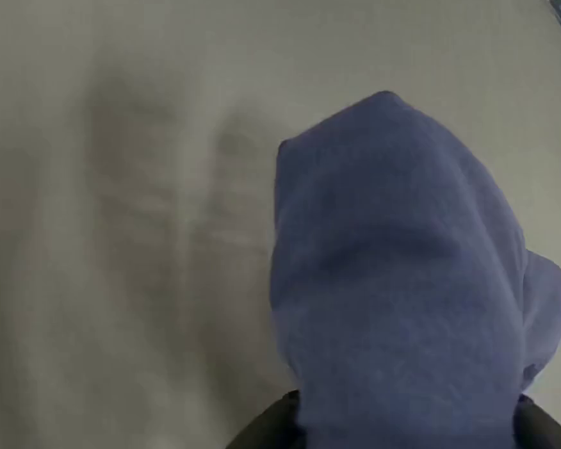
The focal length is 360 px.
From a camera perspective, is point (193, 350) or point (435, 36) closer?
point (193, 350)

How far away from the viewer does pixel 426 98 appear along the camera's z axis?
224mm

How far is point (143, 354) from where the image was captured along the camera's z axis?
0.373 ft

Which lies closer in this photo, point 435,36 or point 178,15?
point 178,15

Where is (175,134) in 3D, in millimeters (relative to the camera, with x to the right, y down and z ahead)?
(-42, -34, 139)

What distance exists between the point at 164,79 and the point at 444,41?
24.0cm

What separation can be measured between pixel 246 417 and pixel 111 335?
55 millimetres

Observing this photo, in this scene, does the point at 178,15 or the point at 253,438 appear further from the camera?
the point at 178,15

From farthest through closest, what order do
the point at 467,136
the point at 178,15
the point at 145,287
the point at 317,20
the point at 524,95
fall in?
the point at 524,95
the point at 467,136
the point at 317,20
the point at 178,15
the point at 145,287

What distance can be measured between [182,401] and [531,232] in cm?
29.2

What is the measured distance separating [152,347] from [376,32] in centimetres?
22.0

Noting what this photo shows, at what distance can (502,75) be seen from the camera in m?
0.312

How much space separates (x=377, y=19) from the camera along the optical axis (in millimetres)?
221

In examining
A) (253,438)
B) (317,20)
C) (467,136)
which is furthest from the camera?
(467,136)

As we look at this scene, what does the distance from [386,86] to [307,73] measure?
0.194 feet

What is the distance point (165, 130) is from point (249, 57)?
2.21 inches

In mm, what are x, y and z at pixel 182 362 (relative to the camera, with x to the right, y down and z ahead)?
(-36, 46, 119)

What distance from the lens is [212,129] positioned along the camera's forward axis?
0.147 meters

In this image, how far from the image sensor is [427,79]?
23.3cm

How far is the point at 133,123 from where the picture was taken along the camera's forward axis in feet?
0.431

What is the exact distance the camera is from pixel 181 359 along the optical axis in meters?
0.119

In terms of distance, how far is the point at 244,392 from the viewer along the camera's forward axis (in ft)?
0.411

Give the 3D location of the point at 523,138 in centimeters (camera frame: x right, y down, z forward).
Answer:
(23.7, -9.1, 29.9)
